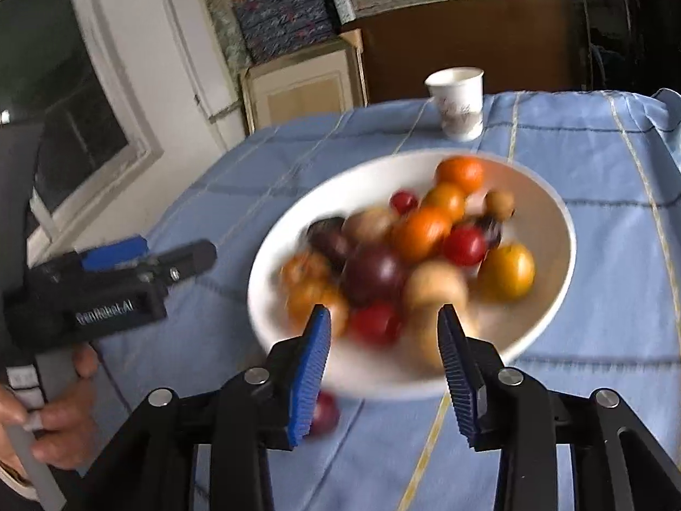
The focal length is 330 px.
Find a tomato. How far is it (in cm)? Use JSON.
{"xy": [465, 247], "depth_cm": 21.3}
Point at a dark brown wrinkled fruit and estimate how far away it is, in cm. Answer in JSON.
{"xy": [372, 274], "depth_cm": 20.3}
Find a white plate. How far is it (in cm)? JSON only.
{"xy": [360, 372], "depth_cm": 19.7}
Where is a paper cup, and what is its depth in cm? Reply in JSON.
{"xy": [453, 89], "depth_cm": 37.6}
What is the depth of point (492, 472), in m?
0.14
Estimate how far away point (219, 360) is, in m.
0.24
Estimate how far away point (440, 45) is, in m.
1.09
